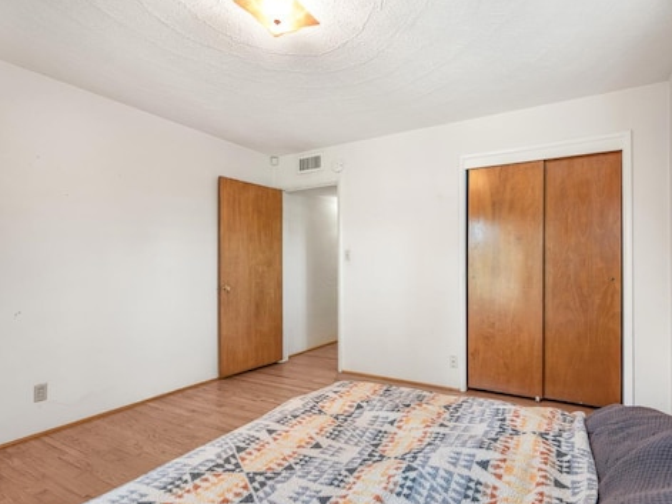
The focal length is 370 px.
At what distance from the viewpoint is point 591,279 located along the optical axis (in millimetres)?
2799

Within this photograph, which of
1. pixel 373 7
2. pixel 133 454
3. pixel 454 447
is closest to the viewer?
pixel 454 447

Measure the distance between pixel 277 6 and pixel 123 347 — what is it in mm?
2837

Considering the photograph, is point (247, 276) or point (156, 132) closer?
point (156, 132)

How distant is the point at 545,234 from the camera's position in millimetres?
2989

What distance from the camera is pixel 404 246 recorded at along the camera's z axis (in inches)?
145

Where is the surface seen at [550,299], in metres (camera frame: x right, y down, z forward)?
(1.79, 0.39, 2.96)

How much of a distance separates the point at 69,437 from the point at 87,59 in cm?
253

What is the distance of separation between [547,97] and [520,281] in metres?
1.52

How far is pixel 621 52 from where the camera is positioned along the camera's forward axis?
2162 millimetres

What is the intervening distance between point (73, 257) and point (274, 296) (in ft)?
6.80

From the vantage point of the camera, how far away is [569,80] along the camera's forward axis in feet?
8.34

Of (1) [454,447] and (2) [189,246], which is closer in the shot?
(1) [454,447]

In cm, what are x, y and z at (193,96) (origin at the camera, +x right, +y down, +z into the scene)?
(-109, -121, 299)

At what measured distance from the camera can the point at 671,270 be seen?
2461 mm

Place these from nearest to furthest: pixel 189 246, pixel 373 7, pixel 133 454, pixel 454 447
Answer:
pixel 454 447 < pixel 373 7 < pixel 133 454 < pixel 189 246

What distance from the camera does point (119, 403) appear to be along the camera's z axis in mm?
3185

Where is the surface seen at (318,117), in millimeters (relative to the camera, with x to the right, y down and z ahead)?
(-137, -1204, 3349)

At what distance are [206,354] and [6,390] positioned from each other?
1.53 metres

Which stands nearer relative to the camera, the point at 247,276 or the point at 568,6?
the point at 568,6

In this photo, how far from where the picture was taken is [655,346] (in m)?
2.55

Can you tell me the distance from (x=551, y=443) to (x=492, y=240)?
7.22ft

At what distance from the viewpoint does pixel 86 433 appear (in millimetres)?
2794
